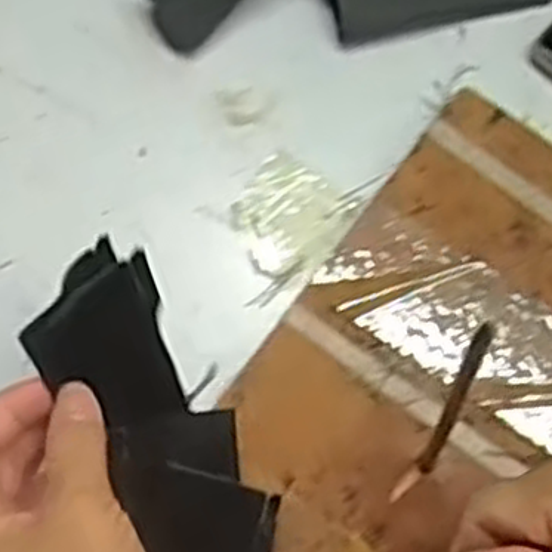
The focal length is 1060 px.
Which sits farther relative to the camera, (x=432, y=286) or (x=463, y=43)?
(x=463, y=43)

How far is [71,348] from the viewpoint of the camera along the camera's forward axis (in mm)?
372

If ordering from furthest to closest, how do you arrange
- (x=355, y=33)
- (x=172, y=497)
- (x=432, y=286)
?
(x=355, y=33)
(x=432, y=286)
(x=172, y=497)

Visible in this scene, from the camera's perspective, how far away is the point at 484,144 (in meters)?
0.484

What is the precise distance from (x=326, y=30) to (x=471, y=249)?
0.126 metres

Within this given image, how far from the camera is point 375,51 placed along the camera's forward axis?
0.507m

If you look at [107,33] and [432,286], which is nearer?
[432,286]

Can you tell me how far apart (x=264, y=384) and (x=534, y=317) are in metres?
0.122

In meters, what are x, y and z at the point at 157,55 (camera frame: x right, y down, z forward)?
(-0.055, -0.103, 0.514)

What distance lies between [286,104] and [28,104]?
4.75 inches

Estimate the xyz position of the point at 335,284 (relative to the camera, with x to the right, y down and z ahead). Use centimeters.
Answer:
(2.6, 0.4, 46.8)

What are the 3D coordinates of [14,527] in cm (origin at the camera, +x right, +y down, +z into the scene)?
(-8.2, 7.9, 33.0)

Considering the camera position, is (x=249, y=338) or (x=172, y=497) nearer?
(x=172, y=497)

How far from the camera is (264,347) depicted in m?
0.462

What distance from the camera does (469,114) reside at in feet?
1.594

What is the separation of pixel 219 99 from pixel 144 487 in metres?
0.198

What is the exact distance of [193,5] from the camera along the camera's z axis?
1.649ft

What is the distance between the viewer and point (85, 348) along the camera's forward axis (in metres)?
0.377

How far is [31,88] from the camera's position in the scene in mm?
515

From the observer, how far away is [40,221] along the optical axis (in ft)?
1.622

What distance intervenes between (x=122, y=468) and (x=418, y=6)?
0.845ft

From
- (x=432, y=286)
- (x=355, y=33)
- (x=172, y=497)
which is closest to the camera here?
(x=172, y=497)

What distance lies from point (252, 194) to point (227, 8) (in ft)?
0.281
